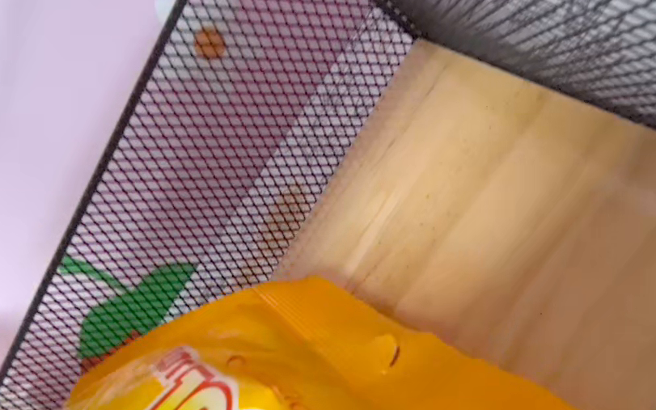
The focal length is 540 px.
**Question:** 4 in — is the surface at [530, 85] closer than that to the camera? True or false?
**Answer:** False.

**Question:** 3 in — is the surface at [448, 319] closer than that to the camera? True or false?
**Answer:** False.

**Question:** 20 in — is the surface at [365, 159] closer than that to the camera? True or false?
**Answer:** True.

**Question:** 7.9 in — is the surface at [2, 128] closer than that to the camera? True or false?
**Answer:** False.

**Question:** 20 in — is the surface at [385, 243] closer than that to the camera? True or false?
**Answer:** True.

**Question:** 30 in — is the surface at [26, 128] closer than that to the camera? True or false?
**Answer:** True.

